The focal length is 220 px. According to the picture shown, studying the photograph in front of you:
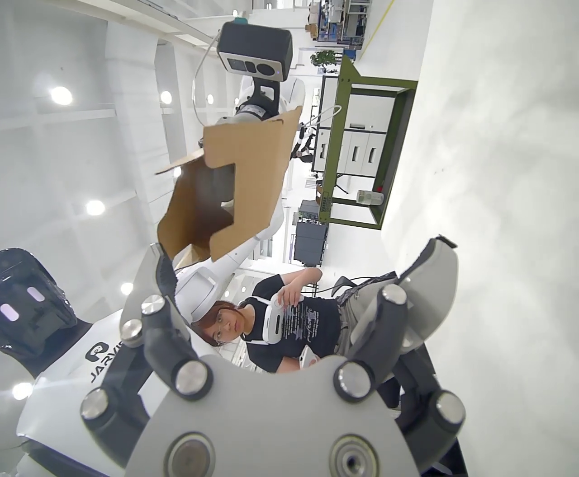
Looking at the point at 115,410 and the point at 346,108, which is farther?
the point at 346,108

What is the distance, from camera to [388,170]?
122.4 cm

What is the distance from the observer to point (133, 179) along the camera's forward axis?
160.53 inches

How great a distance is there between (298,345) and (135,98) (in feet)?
16.129

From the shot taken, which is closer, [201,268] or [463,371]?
[463,371]

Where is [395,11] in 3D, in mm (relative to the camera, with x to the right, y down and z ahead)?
(1678, -3075, 2723)

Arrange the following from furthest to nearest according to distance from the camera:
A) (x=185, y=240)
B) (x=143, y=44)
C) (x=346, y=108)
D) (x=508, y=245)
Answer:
1. (x=143, y=44)
2. (x=346, y=108)
3. (x=508, y=245)
4. (x=185, y=240)

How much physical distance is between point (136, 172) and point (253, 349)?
14.126 ft

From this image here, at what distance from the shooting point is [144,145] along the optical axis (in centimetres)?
406.0

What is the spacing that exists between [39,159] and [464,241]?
439.9cm

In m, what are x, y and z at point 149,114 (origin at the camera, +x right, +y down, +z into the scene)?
(-2.429, -2.246, 4.106)

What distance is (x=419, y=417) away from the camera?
0.211ft

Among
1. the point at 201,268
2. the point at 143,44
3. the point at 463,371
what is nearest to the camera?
the point at 463,371

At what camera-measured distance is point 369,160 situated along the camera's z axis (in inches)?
69.37

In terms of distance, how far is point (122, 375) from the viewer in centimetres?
7.1

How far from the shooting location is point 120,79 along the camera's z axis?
141.62 inches

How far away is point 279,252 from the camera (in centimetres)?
640.2

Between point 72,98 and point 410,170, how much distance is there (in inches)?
183.85

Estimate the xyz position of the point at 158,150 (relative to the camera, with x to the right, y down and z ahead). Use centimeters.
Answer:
(-235.6, -161.3, 432.8)

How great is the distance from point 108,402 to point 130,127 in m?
4.961

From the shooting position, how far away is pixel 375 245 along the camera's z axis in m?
2.753

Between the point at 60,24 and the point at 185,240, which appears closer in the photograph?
the point at 185,240

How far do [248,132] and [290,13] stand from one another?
7.452 metres
